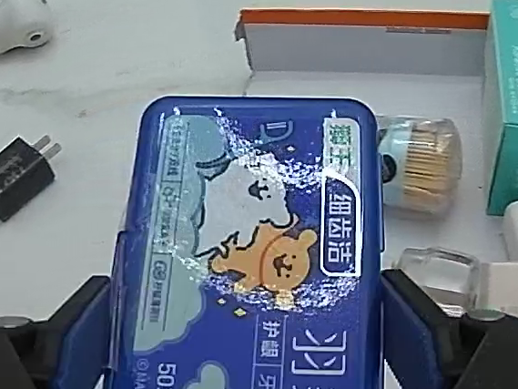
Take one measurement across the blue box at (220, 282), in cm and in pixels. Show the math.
Physical span: about 5.2 cm
Edge pixels: (113, 278), (378, 289)
Span in the image = sqrt((378 - 113)^2 + (289 - 278)^2) = 265 px
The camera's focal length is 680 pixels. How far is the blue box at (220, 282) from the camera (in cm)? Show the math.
Depth = focal length * physical span / span in the image = 680 * 5.2 / 265 = 13.3 cm
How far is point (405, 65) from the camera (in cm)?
42.3
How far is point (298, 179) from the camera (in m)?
0.141
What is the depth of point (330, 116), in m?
0.148
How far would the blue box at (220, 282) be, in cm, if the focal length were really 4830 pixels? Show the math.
Depth = focal length * physical span / span in the image = 4830 * 5.2 / 265 = 94.8 cm
